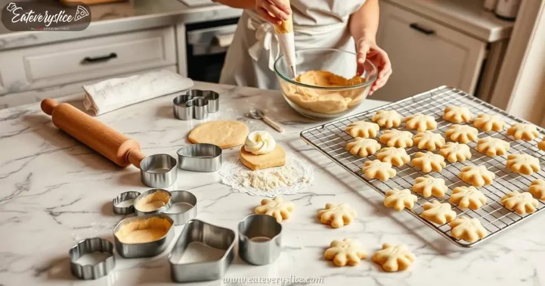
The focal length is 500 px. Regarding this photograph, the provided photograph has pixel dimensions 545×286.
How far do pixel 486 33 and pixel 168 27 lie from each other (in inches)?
48.7

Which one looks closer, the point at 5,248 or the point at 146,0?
the point at 5,248

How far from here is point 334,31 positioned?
158 cm

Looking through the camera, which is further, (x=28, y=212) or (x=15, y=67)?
(x=15, y=67)

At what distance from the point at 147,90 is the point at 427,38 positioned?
4.28ft

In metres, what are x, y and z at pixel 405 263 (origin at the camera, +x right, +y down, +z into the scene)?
(0.23, 0.21, 0.85)

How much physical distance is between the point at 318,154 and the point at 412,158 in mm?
216

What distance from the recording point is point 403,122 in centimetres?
130

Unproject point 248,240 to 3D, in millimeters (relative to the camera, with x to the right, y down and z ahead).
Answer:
(-41, 163, 832)

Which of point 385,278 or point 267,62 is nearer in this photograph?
point 385,278

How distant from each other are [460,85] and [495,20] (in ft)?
0.92

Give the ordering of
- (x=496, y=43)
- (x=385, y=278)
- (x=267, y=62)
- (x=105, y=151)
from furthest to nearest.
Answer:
(x=496, y=43) > (x=267, y=62) > (x=105, y=151) > (x=385, y=278)

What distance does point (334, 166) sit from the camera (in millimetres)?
1134

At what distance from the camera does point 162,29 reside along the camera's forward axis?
79.2 inches

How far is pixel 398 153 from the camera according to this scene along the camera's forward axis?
1124 millimetres

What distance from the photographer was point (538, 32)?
182 cm

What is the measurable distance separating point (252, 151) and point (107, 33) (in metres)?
1.09

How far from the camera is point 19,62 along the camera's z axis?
1827 millimetres

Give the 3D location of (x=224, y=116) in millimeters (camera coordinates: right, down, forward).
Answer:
(-127, -69, 1310)

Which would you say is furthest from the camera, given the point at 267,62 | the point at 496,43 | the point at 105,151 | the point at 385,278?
the point at 496,43

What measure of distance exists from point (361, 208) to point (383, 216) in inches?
1.8

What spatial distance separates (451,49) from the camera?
6.65 ft

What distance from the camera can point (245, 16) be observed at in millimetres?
1655
